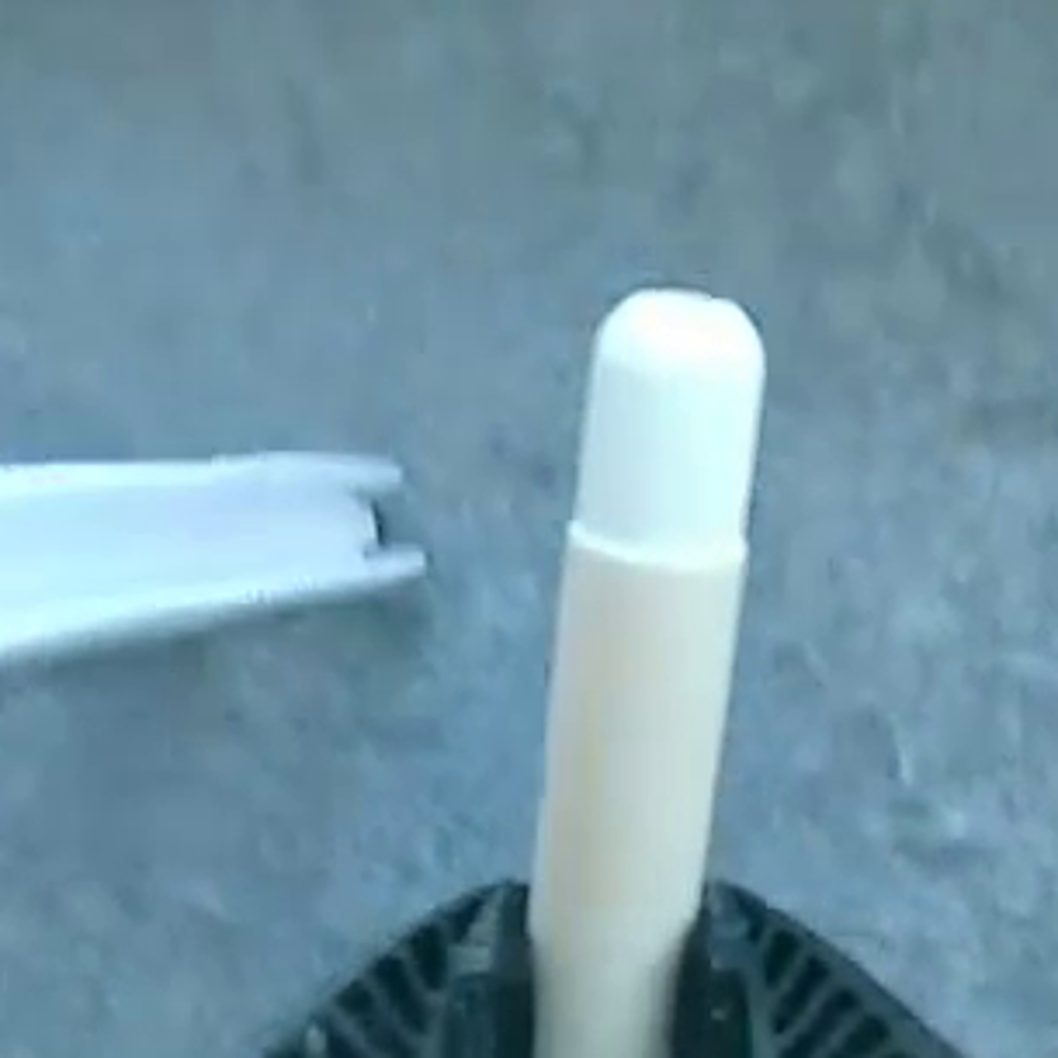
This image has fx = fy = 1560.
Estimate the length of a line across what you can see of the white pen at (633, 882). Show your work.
Actual span: about 1.3 cm
Edges: (534, 870), (703, 891)
Span in pixels = sqrt((703 - 534)^2 + (891 - 870)^2) = 170 px
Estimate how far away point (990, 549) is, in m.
0.236
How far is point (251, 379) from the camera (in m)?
0.297
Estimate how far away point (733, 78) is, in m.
0.291
